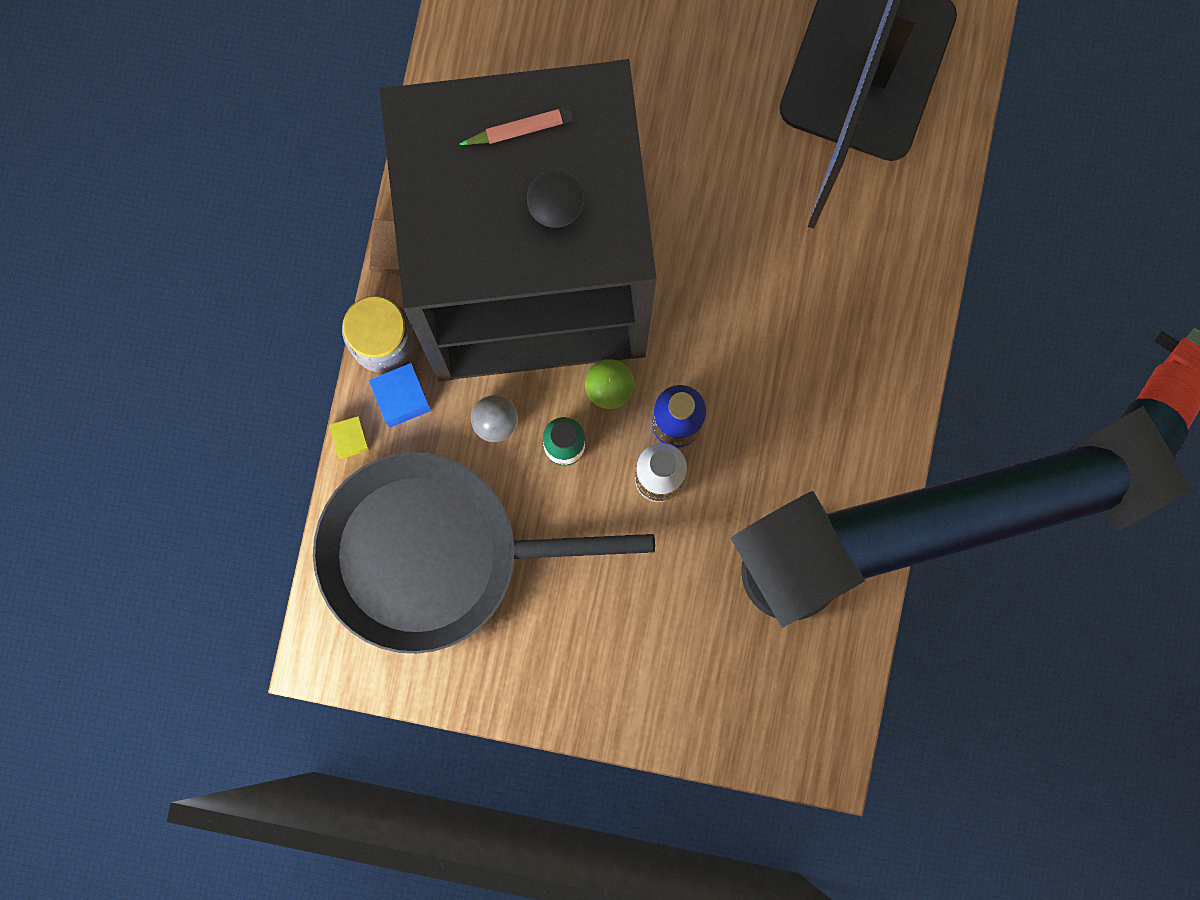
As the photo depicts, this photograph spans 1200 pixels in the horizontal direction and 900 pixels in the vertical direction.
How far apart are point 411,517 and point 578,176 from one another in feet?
2.038

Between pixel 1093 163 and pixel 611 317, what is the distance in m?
1.318

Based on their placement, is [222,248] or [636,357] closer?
[636,357]

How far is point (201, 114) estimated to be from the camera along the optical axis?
356.5cm

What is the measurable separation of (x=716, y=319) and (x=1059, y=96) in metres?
1.049

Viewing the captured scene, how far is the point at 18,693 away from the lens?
11.360ft

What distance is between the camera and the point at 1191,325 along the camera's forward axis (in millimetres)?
3530

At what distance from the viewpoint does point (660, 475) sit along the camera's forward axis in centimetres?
259.3

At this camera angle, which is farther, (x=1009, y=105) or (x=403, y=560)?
(x=1009, y=105)

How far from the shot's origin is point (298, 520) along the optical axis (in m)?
3.493

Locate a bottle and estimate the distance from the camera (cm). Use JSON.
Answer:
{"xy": [660, 472], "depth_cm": 259.4}

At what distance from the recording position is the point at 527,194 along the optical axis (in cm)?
225.4

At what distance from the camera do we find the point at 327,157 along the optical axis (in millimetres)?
3558

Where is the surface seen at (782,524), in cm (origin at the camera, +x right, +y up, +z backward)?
(16.8, -6.9, -210.4)

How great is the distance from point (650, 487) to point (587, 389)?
0.557ft

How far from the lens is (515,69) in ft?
9.265

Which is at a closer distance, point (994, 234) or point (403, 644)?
point (403, 644)

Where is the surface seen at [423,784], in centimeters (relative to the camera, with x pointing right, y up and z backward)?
(-26.7, -50.6, -344.8)
